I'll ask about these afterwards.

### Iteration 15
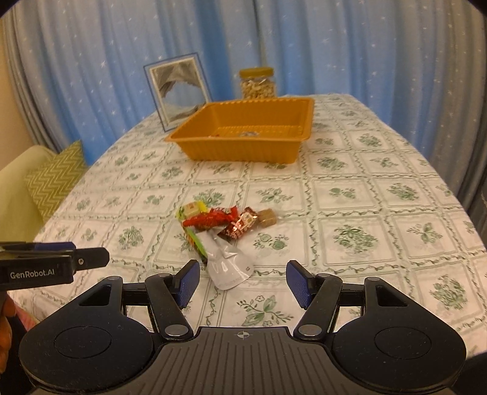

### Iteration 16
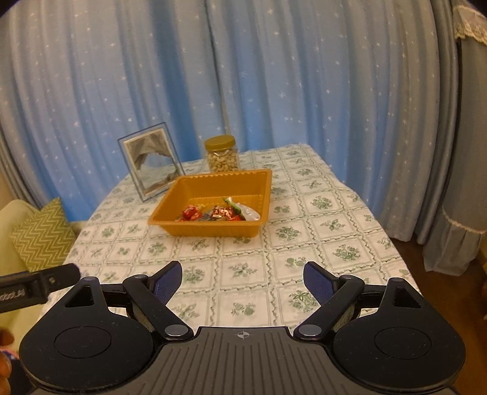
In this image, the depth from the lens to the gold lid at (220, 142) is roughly 64.7 cm.
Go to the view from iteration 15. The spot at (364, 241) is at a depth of 23.6 cm.
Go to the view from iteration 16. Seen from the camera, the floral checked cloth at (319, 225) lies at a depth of 48.6 cm.
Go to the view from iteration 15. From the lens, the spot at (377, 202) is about 27.8 cm away.
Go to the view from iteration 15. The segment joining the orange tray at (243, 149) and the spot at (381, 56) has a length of 81.9 cm.
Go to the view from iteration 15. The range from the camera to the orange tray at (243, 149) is 38.7 cm.
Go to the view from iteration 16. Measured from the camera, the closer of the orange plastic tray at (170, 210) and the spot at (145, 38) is the orange plastic tray at (170, 210).
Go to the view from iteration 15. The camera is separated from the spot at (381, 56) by 64.9 cm.
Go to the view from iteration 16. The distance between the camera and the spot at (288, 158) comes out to 80.2 cm.
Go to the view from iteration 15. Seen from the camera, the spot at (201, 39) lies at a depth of 71.2 cm.
